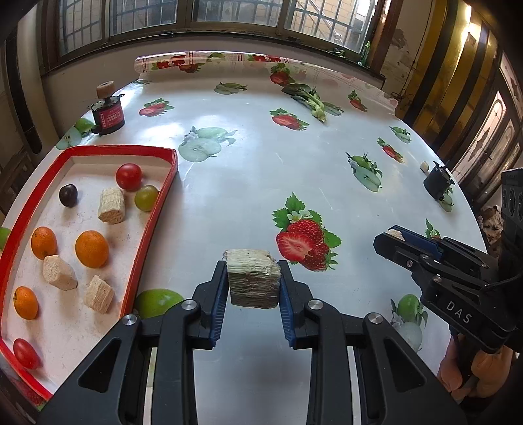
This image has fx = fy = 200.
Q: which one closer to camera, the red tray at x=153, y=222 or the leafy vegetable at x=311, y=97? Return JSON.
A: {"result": "red tray"}
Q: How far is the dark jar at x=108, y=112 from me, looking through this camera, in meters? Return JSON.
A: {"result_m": 0.248}
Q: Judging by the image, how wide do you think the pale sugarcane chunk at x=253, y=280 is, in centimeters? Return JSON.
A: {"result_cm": 2.7}
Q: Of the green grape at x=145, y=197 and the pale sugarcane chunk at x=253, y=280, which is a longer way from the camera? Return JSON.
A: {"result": "green grape"}
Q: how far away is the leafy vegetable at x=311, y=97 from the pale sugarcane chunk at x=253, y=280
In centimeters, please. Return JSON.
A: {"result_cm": 46.8}
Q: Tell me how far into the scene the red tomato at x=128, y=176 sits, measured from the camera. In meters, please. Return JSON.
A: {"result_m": 0.190}
